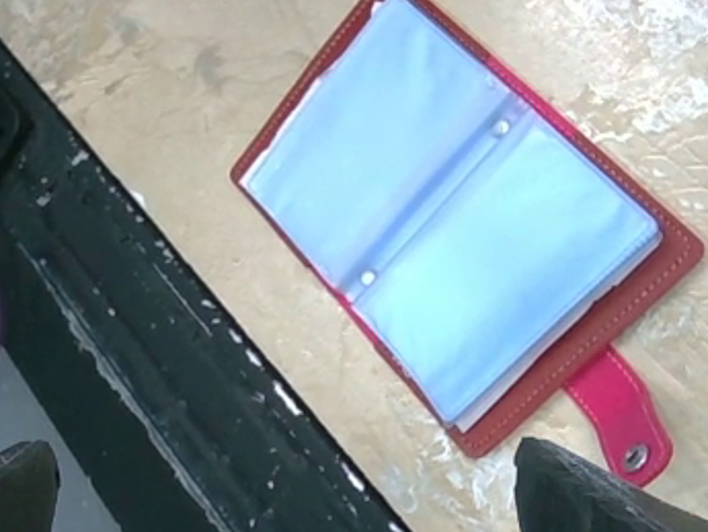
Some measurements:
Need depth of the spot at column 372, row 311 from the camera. 30.3 centimeters.
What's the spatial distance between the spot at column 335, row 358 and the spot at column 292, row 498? 6.0 centimeters.
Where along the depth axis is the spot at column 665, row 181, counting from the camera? 26.8 centimeters.
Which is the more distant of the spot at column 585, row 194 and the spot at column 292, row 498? The spot at column 292, row 498.
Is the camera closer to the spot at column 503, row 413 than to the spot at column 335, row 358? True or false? True.
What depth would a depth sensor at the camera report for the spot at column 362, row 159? 31.0 centimeters.
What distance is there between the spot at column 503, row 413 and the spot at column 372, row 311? 6.1 centimeters.
